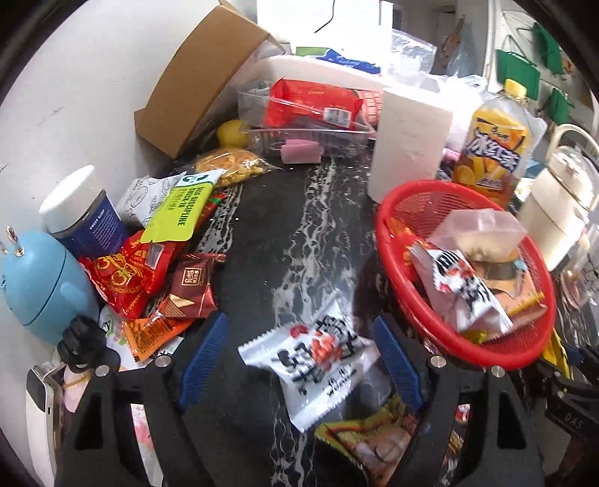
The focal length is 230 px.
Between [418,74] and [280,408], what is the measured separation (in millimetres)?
670

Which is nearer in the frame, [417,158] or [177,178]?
[417,158]

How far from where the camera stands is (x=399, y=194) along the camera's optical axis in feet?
0.561

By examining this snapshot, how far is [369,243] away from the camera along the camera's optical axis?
211 mm

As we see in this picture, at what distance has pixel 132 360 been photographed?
0.417 ft

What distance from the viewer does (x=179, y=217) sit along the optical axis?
0.588 feet

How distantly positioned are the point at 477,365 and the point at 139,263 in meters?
0.263

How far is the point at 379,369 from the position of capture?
13.6 centimetres

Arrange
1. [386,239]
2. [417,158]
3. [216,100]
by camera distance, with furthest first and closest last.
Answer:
[216,100]
[417,158]
[386,239]

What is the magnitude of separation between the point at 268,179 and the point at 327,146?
4.00 inches

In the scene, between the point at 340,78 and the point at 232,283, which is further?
the point at 340,78

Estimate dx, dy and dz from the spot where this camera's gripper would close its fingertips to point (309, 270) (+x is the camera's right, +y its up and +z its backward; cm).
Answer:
(1.0, 2.1, -6.2)

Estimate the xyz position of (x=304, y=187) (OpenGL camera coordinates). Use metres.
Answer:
(0.008, 0.080, -0.271)

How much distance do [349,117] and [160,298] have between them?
0.331 metres

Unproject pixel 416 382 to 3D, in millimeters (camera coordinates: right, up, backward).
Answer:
(40, -44, -62)

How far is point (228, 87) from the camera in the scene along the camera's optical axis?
248mm

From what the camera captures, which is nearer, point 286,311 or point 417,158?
point 286,311

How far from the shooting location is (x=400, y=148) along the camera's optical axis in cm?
19.2

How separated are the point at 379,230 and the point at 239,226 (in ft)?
0.467

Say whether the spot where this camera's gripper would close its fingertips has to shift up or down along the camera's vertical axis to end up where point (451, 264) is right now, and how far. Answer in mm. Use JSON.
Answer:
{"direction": "up", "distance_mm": 28}

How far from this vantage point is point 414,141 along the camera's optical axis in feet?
0.585

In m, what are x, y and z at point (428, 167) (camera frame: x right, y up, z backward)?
(0.133, 0.088, -0.195)

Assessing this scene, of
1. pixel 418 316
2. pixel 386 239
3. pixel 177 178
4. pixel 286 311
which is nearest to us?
pixel 418 316

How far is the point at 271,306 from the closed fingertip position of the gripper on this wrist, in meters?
0.044

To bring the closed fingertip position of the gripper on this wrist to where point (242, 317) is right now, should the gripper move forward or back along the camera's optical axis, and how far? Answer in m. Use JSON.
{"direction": "forward", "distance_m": 0.033}

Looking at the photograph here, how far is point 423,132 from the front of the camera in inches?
6.63

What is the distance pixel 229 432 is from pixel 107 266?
0.542ft
